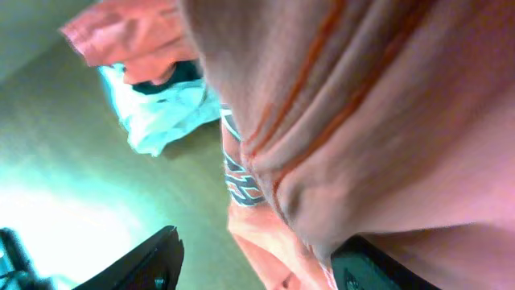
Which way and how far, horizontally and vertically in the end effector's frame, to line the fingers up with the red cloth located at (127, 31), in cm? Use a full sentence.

Aligning the claw with the red cloth located at (127, 31) in gripper coordinates takes 16.8 cm left and 6.4 cm up.

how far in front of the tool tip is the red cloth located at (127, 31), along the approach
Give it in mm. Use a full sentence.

Ignoring sideways offset, the red cloth located at (127, 31) is ahead of the fingertips along the gripper's axis by 295 mm.

